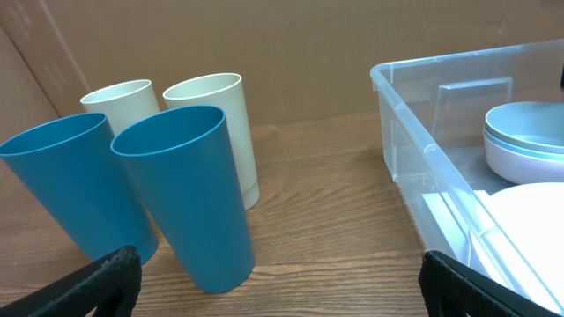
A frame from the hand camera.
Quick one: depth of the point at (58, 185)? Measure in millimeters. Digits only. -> 249
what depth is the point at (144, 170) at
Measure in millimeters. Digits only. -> 198
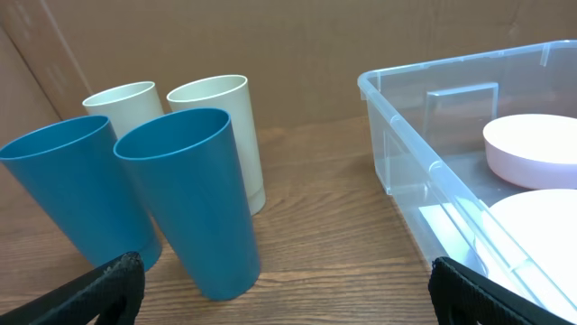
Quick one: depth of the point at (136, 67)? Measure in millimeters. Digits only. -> 575
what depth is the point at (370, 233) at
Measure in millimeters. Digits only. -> 324
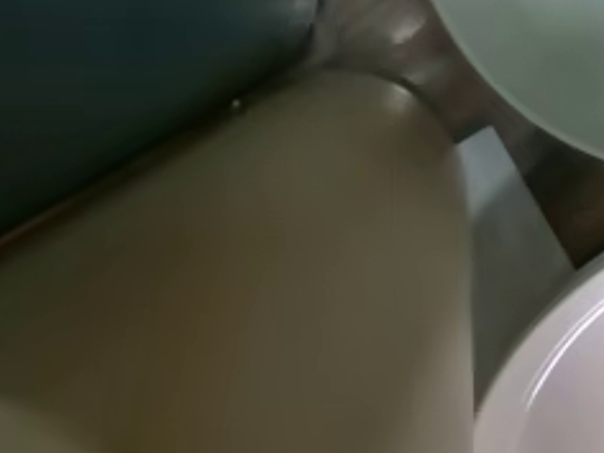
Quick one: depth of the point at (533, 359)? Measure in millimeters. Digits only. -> 203
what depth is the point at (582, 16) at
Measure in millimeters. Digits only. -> 188
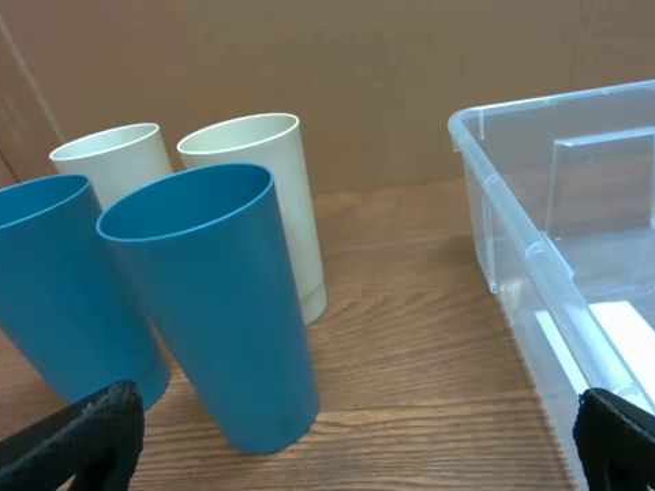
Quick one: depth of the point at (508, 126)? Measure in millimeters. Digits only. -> 354
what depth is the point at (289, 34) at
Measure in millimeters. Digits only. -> 533
